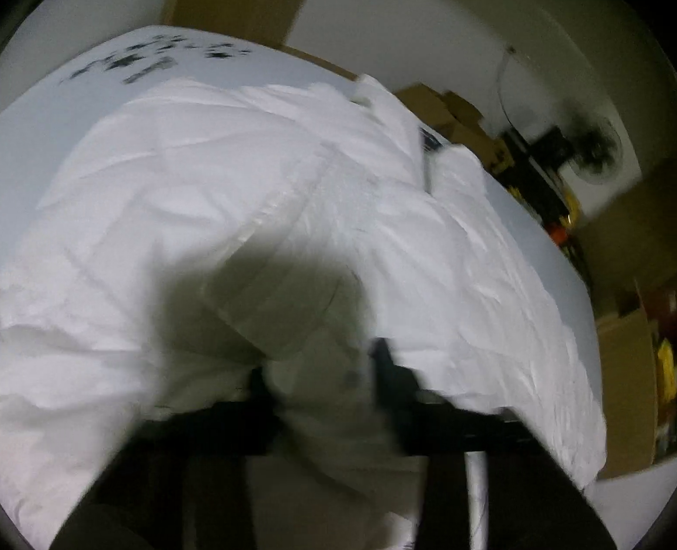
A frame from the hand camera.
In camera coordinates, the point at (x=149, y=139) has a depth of 15.8 centimeters.
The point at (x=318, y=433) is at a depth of 11.3 centimeters.
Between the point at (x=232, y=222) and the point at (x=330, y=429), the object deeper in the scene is the point at (x=232, y=222).
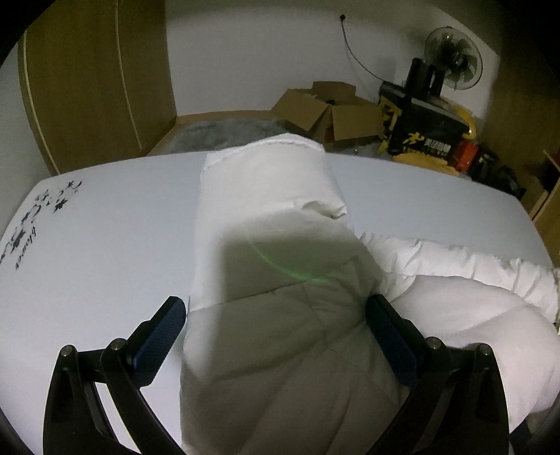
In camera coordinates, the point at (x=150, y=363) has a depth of 6.6 centimeters.
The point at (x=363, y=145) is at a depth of 118.2 centimeters.
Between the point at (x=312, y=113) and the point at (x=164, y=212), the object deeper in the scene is the point at (x=312, y=113).
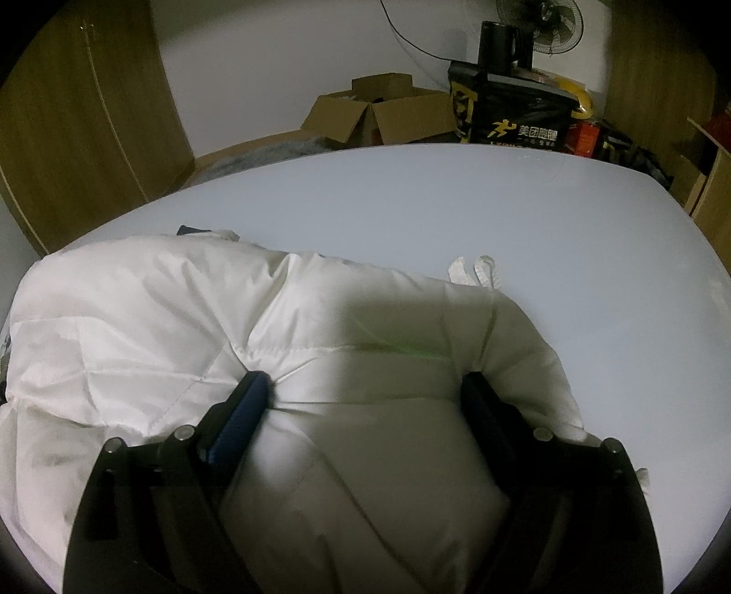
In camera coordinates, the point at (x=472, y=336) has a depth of 11.6 centimeters.
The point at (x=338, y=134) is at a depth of 86.5 centimeters.
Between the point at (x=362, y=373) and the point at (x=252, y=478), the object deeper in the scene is the point at (x=362, y=373).
